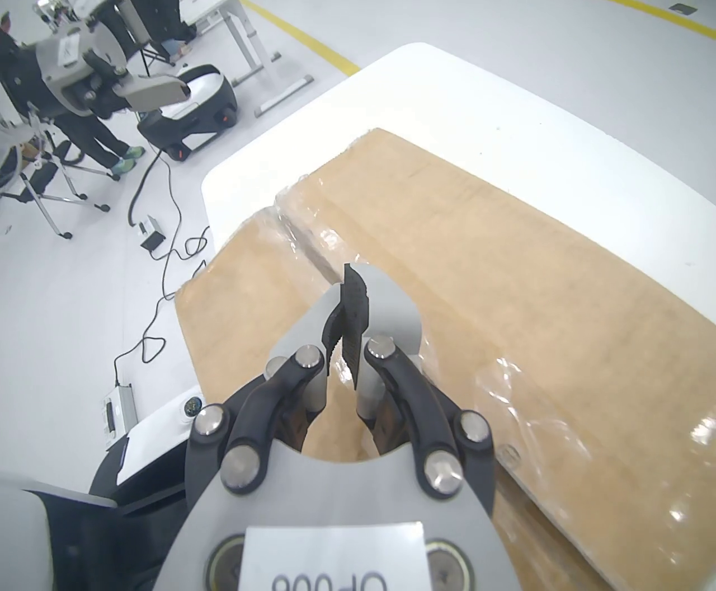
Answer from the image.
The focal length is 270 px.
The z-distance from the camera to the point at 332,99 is 0.576 m.
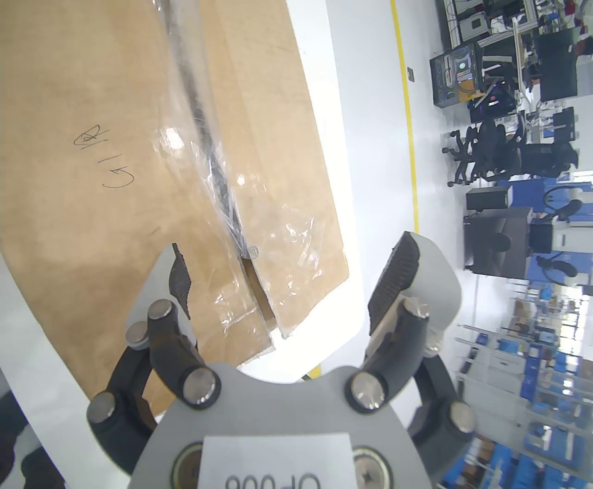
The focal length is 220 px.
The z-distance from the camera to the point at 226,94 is 0.170 m.
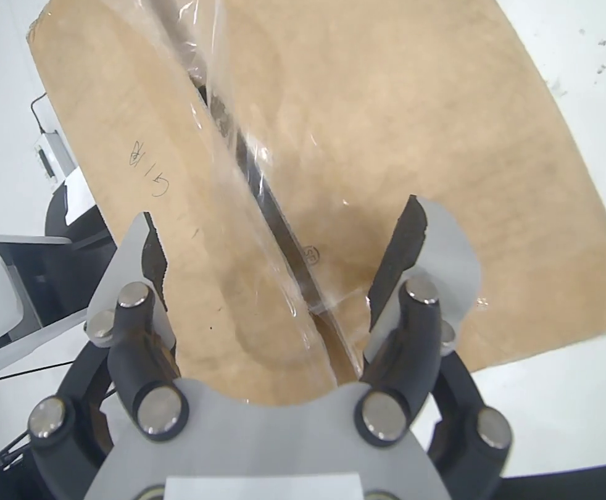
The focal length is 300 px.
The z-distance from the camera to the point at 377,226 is 0.134 m.
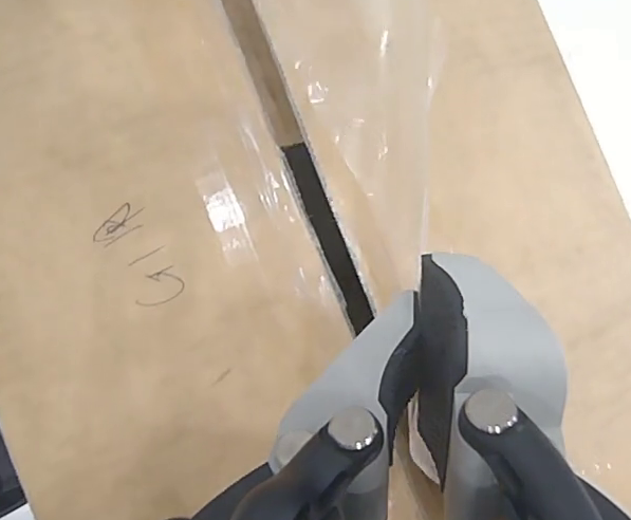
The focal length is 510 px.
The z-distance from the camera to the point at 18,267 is 0.188 m.
